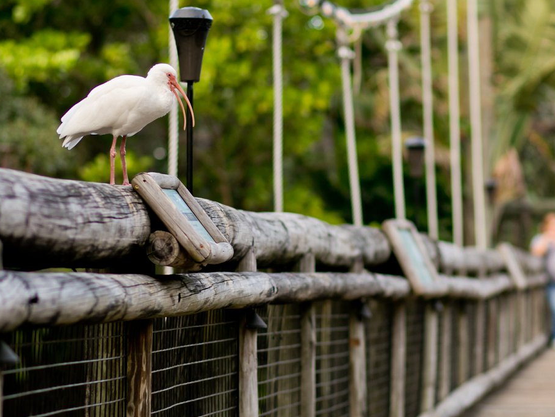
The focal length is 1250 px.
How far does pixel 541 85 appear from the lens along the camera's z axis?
489 inches

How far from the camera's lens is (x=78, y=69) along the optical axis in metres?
16.3

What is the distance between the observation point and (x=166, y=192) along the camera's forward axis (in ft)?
8.53

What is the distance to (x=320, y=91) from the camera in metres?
16.0

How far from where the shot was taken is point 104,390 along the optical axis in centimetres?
235

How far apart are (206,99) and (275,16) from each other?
1133 centimetres

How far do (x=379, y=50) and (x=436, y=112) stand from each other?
1948 mm

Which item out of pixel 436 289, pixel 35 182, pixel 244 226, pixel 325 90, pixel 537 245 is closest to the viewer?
pixel 35 182

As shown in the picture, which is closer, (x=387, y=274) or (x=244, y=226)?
(x=244, y=226)

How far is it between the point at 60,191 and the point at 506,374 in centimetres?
672

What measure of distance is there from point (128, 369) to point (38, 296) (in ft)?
1.78

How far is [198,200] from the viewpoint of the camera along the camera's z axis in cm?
277

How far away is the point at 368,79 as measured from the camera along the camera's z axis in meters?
15.5

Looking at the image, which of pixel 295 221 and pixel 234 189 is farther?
pixel 234 189

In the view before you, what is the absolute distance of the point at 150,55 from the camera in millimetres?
17054

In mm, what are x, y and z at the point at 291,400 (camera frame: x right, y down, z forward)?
(42, 554, 3622)

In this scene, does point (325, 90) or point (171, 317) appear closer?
point (171, 317)

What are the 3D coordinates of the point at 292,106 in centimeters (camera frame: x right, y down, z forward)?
(19, -127, 1569)

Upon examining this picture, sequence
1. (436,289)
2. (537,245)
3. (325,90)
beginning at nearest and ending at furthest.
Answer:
(436,289), (537,245), (325,90)

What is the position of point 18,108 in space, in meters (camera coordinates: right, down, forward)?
(-3.01, -1.16, 14.79)

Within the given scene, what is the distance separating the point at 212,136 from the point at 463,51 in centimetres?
524

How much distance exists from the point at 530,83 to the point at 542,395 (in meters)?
5.41

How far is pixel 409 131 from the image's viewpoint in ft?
51.7
